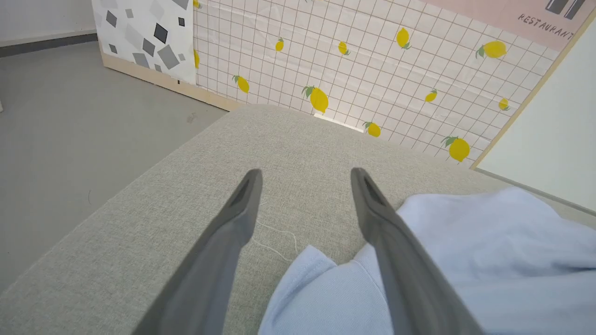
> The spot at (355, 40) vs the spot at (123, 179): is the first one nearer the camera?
No.
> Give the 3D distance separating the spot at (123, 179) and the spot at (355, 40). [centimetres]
~82.1 cm.
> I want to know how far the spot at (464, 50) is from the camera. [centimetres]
~68.1 cm.
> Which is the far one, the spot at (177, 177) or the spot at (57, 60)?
The spot at (57, 60).
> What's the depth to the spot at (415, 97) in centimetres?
~79.0 cm.
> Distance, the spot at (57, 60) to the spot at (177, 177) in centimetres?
~142.3 cm.
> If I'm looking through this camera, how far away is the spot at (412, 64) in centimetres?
~74.2 cm.
